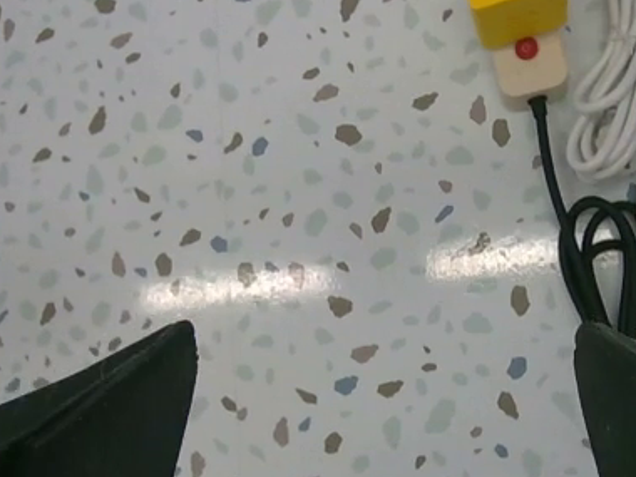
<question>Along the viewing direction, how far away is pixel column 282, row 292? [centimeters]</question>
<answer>It's roughly 49.5 cm from the lens.</answer>
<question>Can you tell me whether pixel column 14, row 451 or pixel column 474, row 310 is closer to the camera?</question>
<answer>It's pixel column 14, row 451.</answer>
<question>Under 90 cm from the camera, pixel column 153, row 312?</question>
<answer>Yes.</answer>
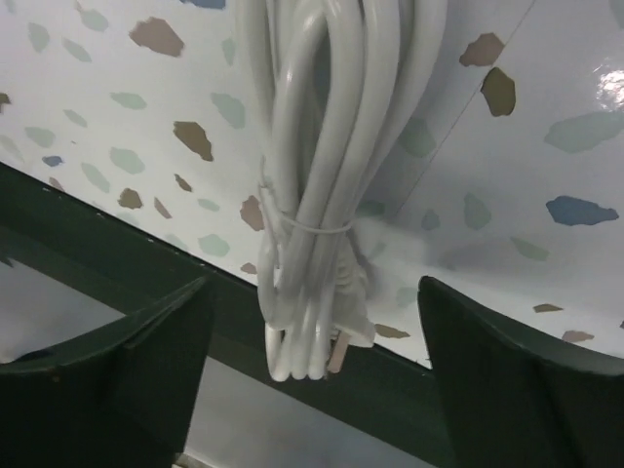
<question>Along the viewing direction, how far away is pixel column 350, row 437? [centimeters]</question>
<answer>It's roughly 31.4 cm from the lens.</answer>
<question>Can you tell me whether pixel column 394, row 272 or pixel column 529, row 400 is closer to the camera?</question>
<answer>It's pixel column 529, row 400.</answer>
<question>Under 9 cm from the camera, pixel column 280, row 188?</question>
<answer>No.</answer>
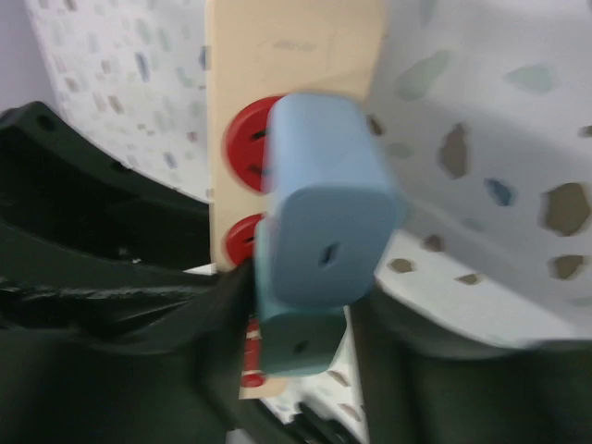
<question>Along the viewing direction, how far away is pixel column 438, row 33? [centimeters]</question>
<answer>It's roughly 12.2 cm from the lens.</answer>
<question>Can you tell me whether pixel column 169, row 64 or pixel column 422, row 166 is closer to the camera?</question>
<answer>It's pixel column 422, row 166.</answer>
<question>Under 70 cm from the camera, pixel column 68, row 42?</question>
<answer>Yes.</answer>
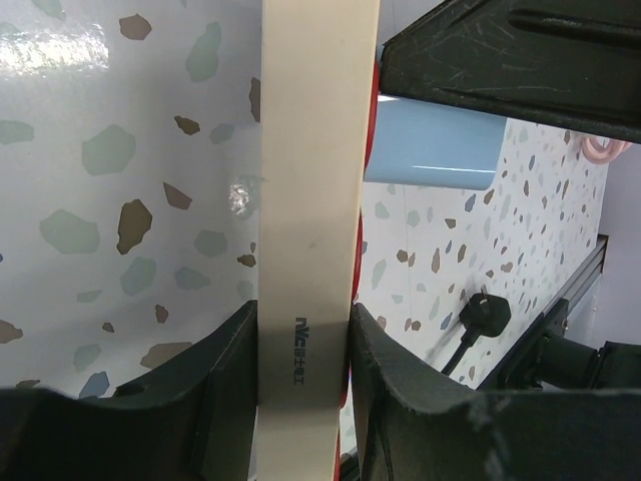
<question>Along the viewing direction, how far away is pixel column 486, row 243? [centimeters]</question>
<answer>It's roughly 35.7 cm from the lens.</answer>
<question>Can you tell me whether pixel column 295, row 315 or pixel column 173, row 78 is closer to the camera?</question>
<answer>It's pixel column 295, row 315.</answer>
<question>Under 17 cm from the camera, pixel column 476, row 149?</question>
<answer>Yes.</answer>
